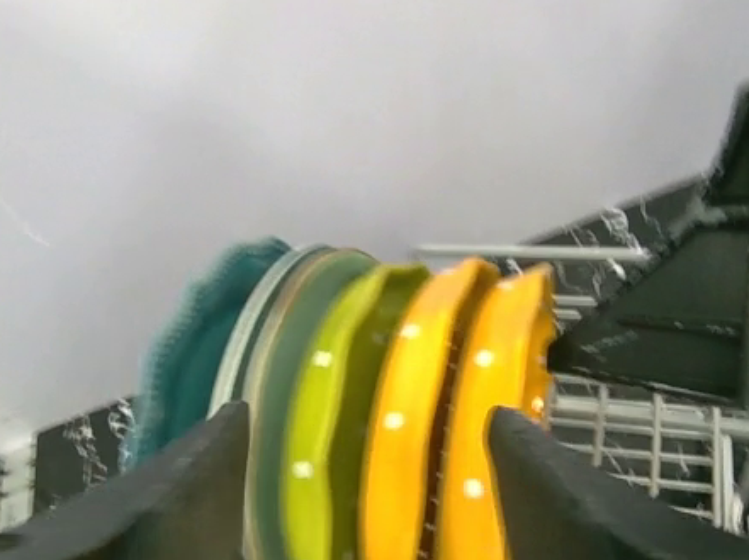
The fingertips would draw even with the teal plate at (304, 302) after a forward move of 5 in.
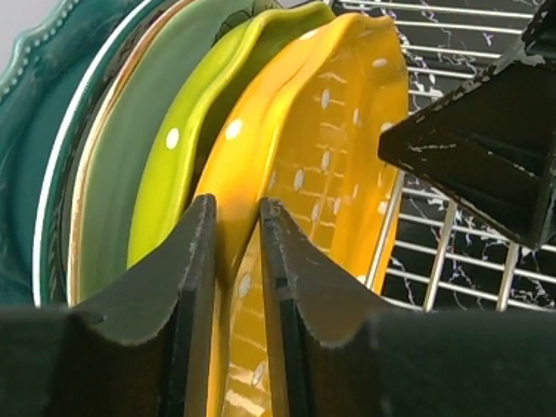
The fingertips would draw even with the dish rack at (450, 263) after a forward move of 6 in.
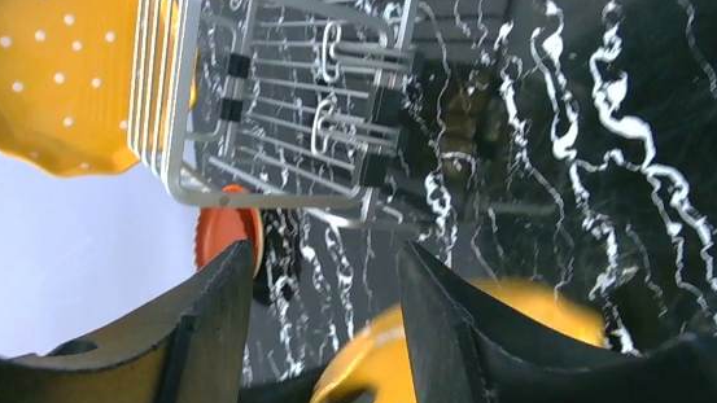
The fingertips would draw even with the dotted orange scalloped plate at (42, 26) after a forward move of 11 in.
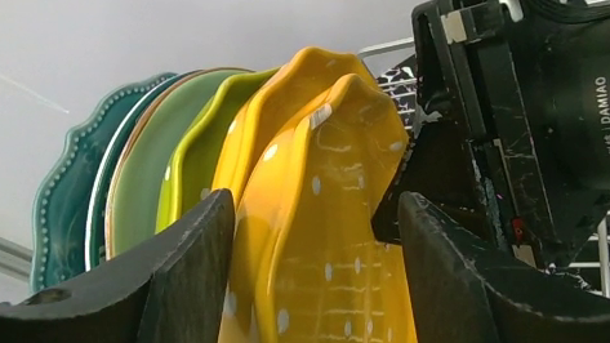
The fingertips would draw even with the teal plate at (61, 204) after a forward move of 2 in.
